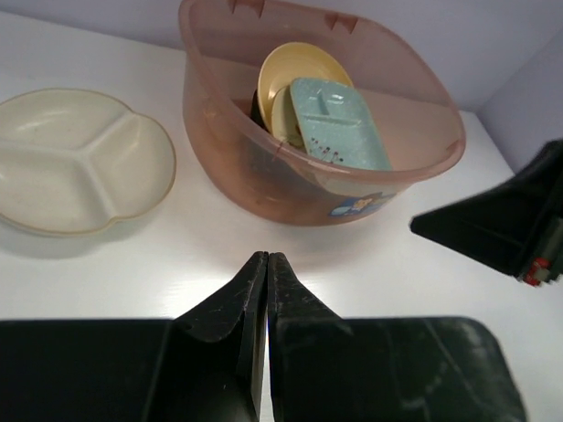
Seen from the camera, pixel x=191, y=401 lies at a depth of 4.1 centimetres.
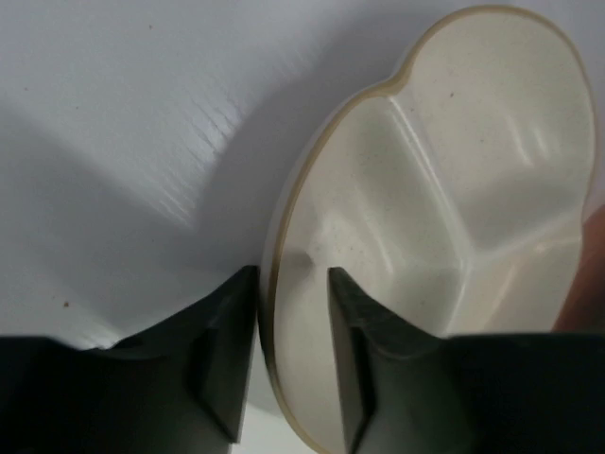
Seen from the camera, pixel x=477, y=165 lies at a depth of 16.8 centimetres.
